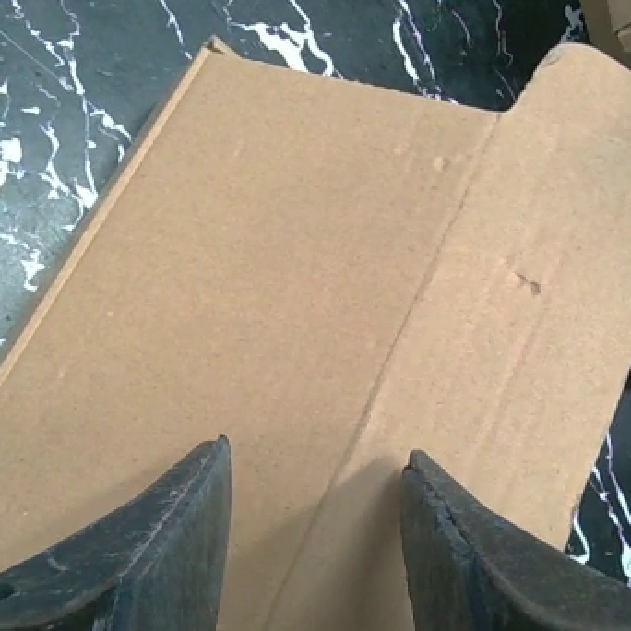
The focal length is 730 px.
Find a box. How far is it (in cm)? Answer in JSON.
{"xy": [340, 275], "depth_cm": 16.8}
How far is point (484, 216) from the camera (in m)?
0.17
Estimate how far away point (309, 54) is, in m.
0.29
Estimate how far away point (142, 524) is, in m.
0.10
